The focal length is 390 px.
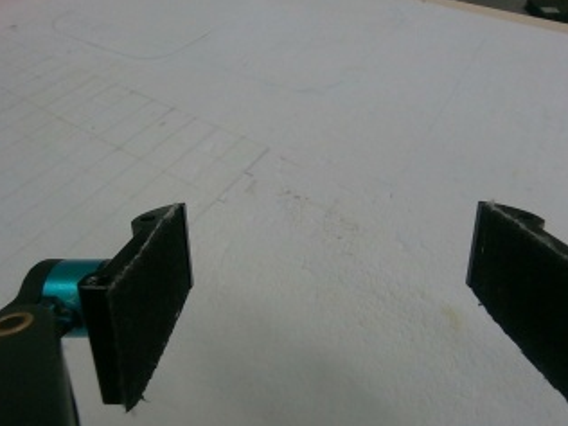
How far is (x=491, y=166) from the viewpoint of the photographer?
22.1 centimetres

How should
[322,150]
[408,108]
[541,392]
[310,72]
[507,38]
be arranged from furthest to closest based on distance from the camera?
[507,38] → [310,72] → [408,108] → [322,150] → [541,392]

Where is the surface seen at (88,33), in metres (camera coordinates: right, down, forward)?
(-0.171, -0.158, 0.342)

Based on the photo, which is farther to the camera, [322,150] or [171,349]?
[322,150]

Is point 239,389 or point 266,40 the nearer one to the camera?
point 239,389

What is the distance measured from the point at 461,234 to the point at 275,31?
0.793 feet

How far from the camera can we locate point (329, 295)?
169 millimetres

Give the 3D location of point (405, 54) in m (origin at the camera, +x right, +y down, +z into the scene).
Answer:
(0.096, -0.125, 0.306)

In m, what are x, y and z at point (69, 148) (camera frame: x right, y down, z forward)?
(-0.131, -0.039, 0.238)

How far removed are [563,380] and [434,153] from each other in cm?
17.5

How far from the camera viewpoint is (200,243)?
18.9 cm

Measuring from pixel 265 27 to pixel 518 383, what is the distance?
31.7cm

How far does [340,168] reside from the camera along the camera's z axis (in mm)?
222

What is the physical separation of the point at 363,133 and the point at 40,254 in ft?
0.615

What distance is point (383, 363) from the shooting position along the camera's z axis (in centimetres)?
15.0

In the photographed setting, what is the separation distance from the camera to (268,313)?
16.4 cm

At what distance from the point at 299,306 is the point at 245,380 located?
3.7cm

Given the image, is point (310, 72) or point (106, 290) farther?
point (310, 72)

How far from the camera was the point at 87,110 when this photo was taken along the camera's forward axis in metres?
0.264

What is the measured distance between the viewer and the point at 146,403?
0.466 feet

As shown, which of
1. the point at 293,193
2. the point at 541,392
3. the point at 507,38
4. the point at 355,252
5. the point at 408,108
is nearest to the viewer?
the point at 541,392

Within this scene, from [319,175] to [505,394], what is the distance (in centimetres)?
13.2

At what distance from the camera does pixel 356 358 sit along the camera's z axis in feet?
0.496
